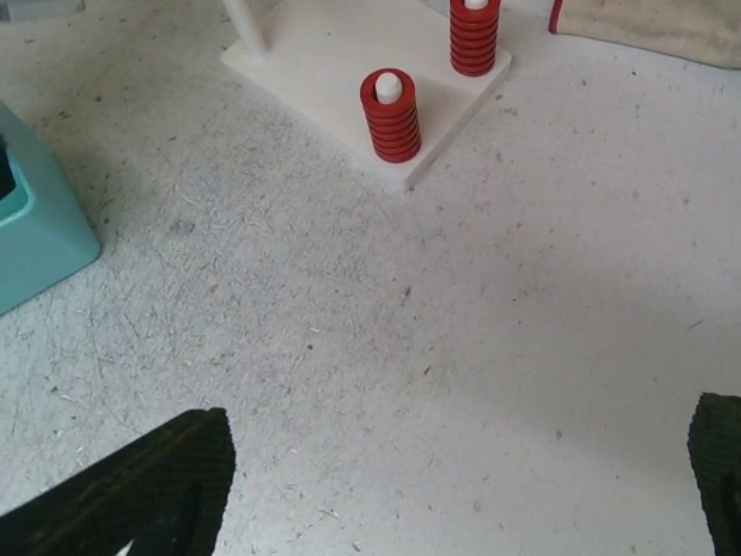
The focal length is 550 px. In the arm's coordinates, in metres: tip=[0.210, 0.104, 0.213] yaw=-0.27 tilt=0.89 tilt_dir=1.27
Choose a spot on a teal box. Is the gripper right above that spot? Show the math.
Teal box: at (48, 241)
Going straight down, the gripper lands at: (440, 464)
Error right in the picture ≈ -0.205 m
Error up in the picture ≈ 0.104 m
Picture right, in the arm's axes = (cos(yaw), sin(yaw)) = (cos(-0.27), sin(-0.27)) = (0.964, -0.267)
Picture up, in the arm's axes = (-sin(yaw), cos(yaw)) = (0.267, 0.964)
Move = error right × picture right + error up × picture up = -0.205 × (0.964, -0.267) + 0.104 × (0.267, 0.964) = (-0.170, 0.155) m
Target = tip + move = (0.210, 0.104) + (-0.170, 0.155) = (0.040, 0.259) m
Distance to move = √((-0.170)² + 0.155²) = 0.230 m
Lined up (within 0.02 m)? 0.230 ≥ 0.02, so no
